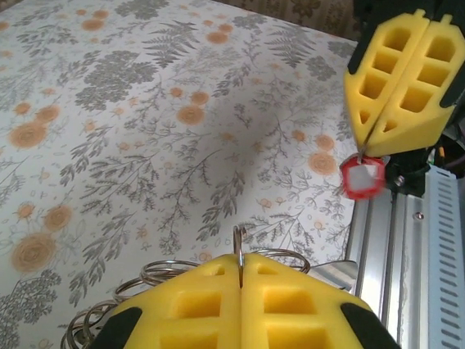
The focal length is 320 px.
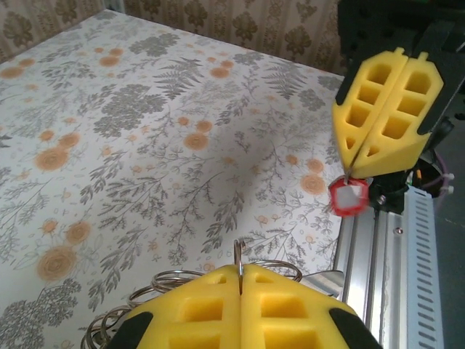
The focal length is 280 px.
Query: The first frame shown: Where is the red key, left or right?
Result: Right.
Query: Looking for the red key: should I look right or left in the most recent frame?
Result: Right.
